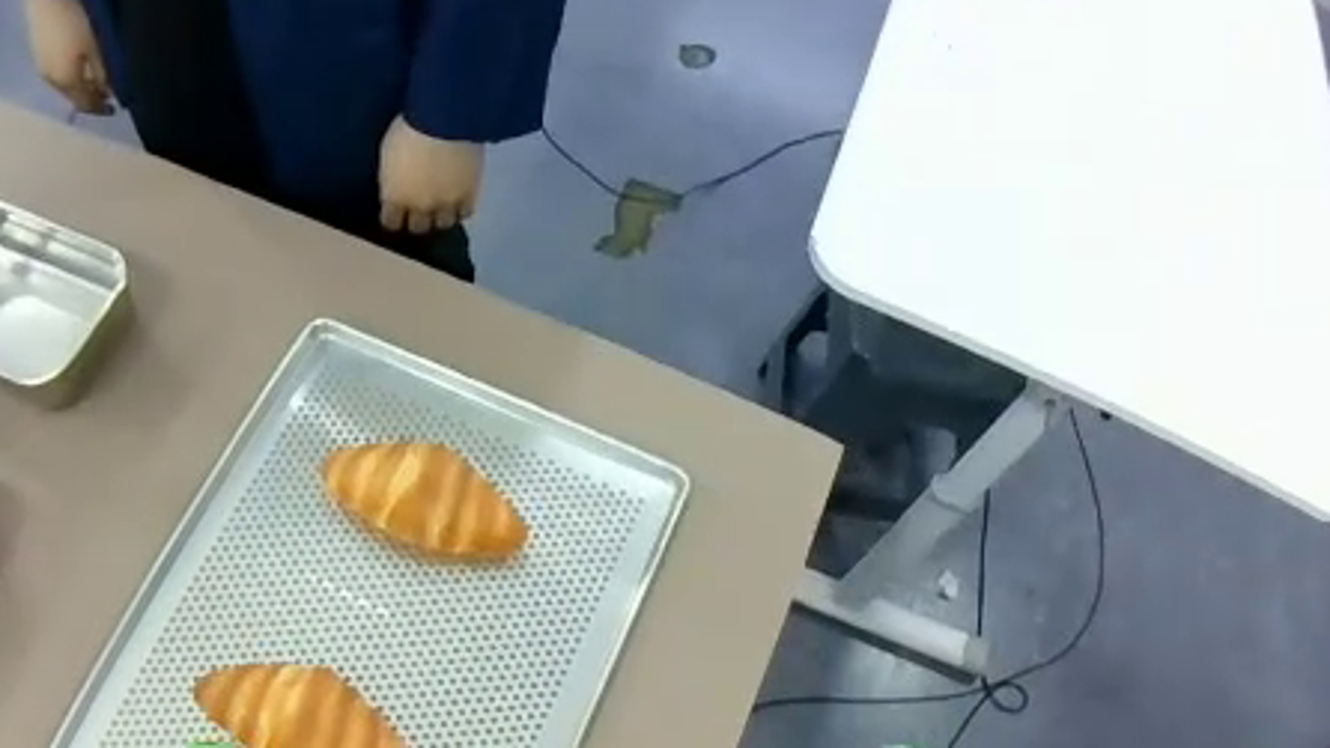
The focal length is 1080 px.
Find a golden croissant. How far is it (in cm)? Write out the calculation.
Location: (418, 493)
Opposite edges: (336, 451), (522, 545)
Apparent size = sqrt((522 - 336)^2 + (545 - 451)^2) = 208 px
Real size: about 14.2 cm
Distance = focal length * real size / apparent size = 1080 * 14.2 / 208 = 73.7 cm
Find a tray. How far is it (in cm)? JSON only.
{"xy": [484, 663], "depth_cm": 70.0}
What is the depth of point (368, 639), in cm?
70.0
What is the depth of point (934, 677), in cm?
162.9
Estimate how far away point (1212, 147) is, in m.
1.009
